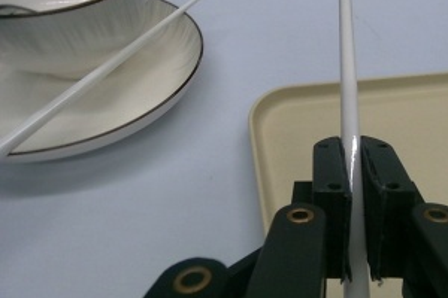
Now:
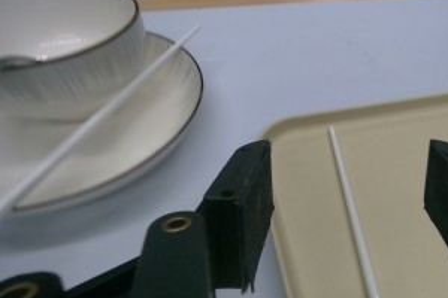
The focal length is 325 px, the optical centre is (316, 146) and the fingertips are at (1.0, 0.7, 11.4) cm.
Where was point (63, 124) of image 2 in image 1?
[63, 81]
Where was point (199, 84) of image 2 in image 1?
[199, 50]
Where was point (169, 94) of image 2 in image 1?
[170, 59]
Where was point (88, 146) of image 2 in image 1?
[86, 103]
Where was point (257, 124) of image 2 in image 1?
[255, 91]
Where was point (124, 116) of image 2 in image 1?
[124, 78]
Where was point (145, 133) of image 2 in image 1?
[144, 94]
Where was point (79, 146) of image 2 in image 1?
[76, 102]
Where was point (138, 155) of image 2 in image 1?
[135, 114]
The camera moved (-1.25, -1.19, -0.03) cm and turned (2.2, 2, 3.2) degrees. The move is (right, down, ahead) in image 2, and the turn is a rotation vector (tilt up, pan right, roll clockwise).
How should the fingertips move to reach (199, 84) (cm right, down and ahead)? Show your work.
In image 1: (199, 50)
Lens distortion: small
With the camera's turn undone = (199, 50) rotated by (-2.2, -2, -3.2) degrees = (182, 69)
Parallax in x = 182 - 199 = -17 px
Pixels from centre = 182 - 316 = -134 px
Depth = (focal length × move right - pixels from centre × move ahead) / parallax = (325 × (-1.25) - (-134) × (-0.03)) / (-17) = (-406.25 - 4.02) / (-17) = -410.27 / (-17) = 24.1 cm
Right of the camera = (x - centre x) × depth / focal length = (199 - 316) × 24.1 / 325 = -8.7 cm
Down from the camera = (y - centre y) × depth / focal length = (84 - 146) × 24.1 / 325 = -4.6 cm
Offset = (right, down, depth) - fingertips = (-8.7, -4.6, 24.1) - (1.0, 0.7, 11.4) = (-9.7, -5.3, 12.7) cm
Would closing now pinch that exact spot? no
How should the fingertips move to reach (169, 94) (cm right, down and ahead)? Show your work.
In image 1: (170, 59)
Lens distortion: small
With the camera's turn undone = (170, 59) rotated by (-2.2, -2, -3.2) degrees = (153, 80)
Parallax in x = 153 - 169 = -16 px
Pixels from centre = 153 - 316 = -163 px
Depth = (focal length × move right - pixels from centre × move ahead) / parallax = (325 × (-1.25) - (-163) × (-0.03)) / (-16) = (-406.25 - 4.89) / (-16) = -411.14 / (-16) = 25.7 cm
Right of the camera = (x - centre x) × depth / focal length = (169 - 316) × 25.7 / 325 = -11.6 cm
Down from the camera = (y - centre y) × depth / focal length = (94 - 146) × 25.7 / 325 = -4.1 cm
Offset = (right, down, depth) - fingertips = (-11.6, -4.1, 25.7) - (1.0, 0.7, 11.4) = (-12.6, -4.8, 14.3) cm
Would closing now pinch that exact spot? no
